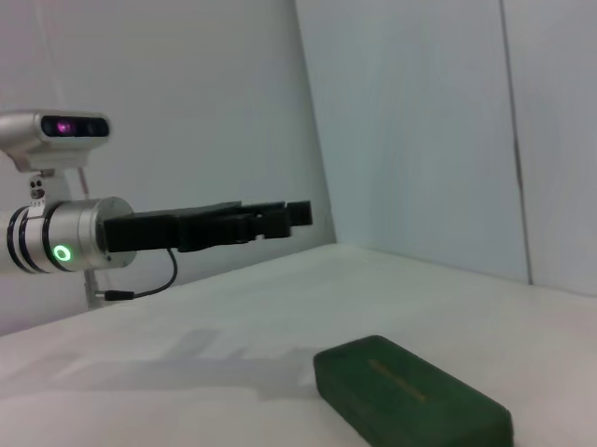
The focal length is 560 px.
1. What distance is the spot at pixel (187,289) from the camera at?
773 millimetres.
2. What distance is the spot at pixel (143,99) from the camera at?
736 millimetres.
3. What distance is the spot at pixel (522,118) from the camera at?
560 millimetres.
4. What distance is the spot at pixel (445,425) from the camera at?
319 millimetres.
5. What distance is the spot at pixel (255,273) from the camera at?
807 millimetres.
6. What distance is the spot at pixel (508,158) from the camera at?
587 millimetres.
